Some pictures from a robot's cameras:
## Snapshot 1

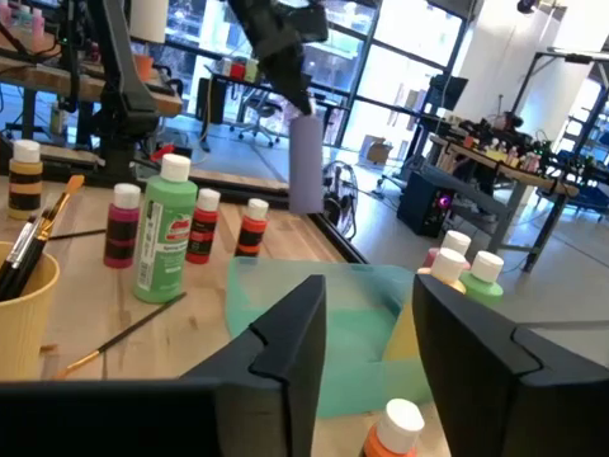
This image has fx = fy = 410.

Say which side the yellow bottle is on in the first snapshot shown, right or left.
Right.

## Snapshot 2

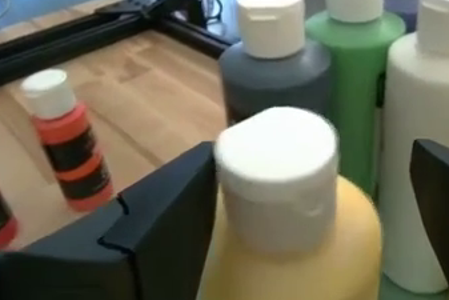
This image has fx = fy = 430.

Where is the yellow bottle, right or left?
Right.

